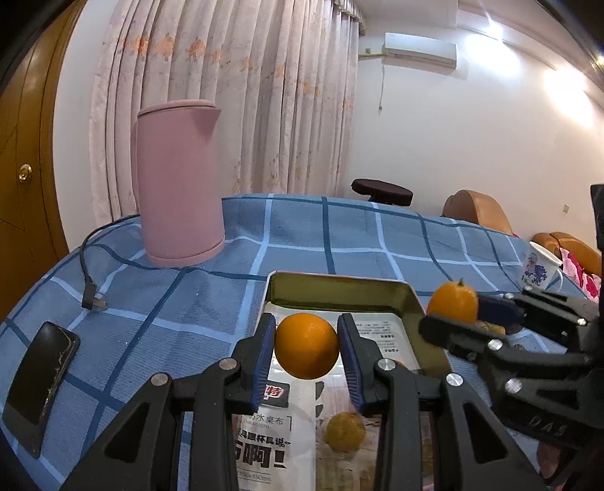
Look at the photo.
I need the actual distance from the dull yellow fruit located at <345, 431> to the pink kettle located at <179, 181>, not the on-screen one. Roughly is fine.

309 mm

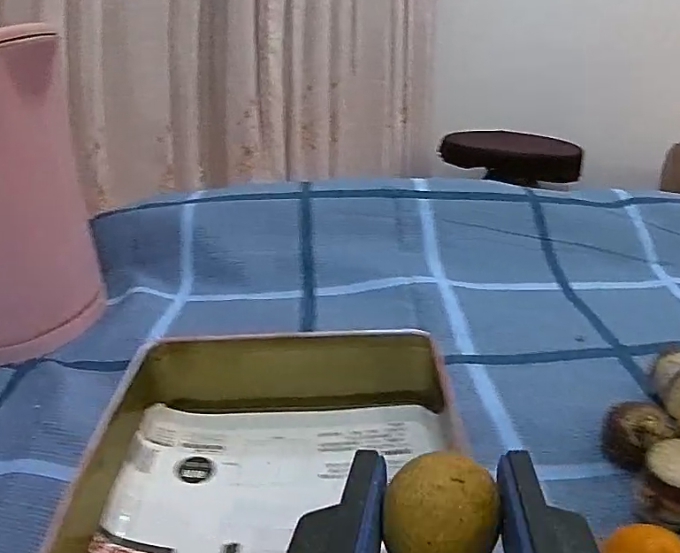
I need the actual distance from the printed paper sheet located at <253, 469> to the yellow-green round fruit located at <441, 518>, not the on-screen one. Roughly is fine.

167 mm

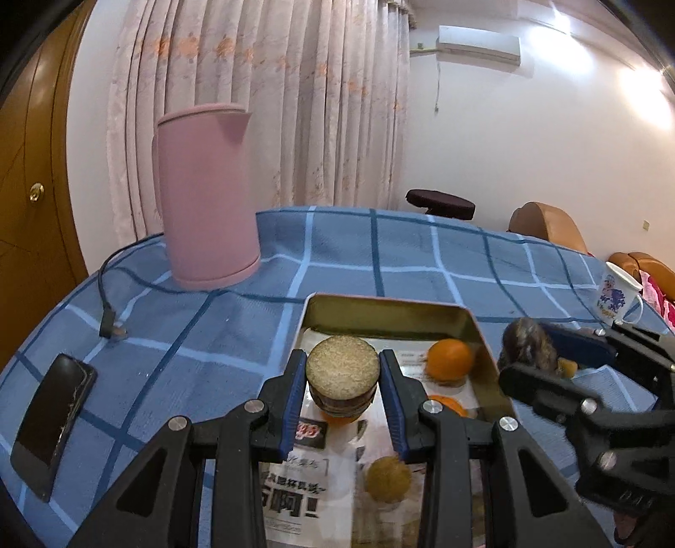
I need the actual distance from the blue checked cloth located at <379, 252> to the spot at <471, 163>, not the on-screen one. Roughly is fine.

2386 mm

